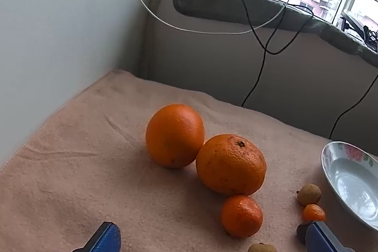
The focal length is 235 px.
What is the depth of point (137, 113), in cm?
31.3
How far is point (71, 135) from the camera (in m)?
0.246
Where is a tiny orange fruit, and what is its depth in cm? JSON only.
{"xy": [313, 213], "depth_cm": 23.9}
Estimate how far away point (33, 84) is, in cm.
19.1
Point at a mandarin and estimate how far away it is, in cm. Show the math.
Location: (242, 215)
Edge pixels: (220, 217), (263, 217)
Size in the image = 263 - 220 = 43 px
True size ≈ 3.9 cm
Distance from the camera = focal length * true size / size in the image = 235 * 3.9 / 43 = 21.3 cm
